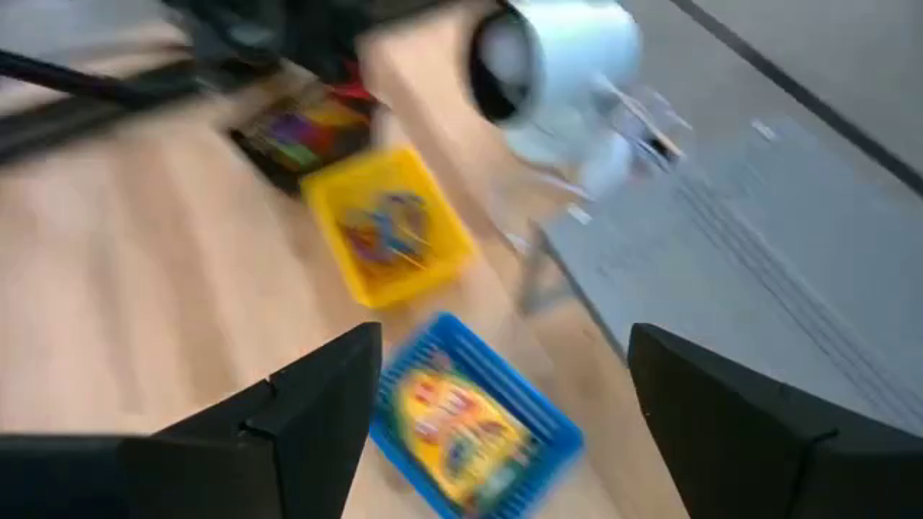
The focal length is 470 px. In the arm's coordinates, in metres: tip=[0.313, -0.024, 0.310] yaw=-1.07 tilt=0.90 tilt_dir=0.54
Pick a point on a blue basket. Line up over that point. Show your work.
Blue basket: at (447, 336)
Going straight down, the gripper lands at: (490, 478)
Offset right in the picture ≈ -0.034 m
Offset up in the picture ≈ 0.112 m
Picture right, in the arm's axes = (cos(yaw), sin(yaw)) = (cos(-1.07), sin(-1.07)) = (0.480, -0.877)
Picture up, in the arm's axes = (-sin(yaw), cos(yaw)) = (0.877, 0.480)
Move = offset right × picture right + offset up × picture up = -0.034 × (0.480, -0.877) + 0.112 × (0.877, 0.480) = (0.082, 0.084) m
Goal = tip + move = (0.313, -0.024) + (0.082, 0.084) = (0.395, 0.060) m
Distance to move = √(0.082² + 0.084²) = 0.117 m
Lined up before moving (within 0.02 m)? 0.117 ≥ 0.02, so no
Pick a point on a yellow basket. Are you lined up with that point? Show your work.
Yellow basket: at (343, 188)
Going straight down, the gripper lands at: (490, 478)
Offset right in the picture ≈ -0.146 m
Offset up in the picture ≈ 0.275 m
Picture right, in the arm's axes = (cos(yaw), sin(yaw)) = (cos(-1.07), sin(-1.07)) = (0.480, -0.877)
Picture up, in the arm's axes = (-sin(yaw), cos(yaw)) = (0.877, 0.480)
Move = offset right × picture right + offset up × picture up = -0.146 × (0.480, -0.877) + 0.275 × (0.877, 0.480) = (0.171, 0.260) m
Goal = tip + move = (0.313, -0.024) + (0.171, 0.260) = (0.484, 0.236) m
Distance to move = √(0.171² + 0.260²) = 0.311 m
Lined up (within 0.02 m)? 0.311 ≥ 0.02, so no
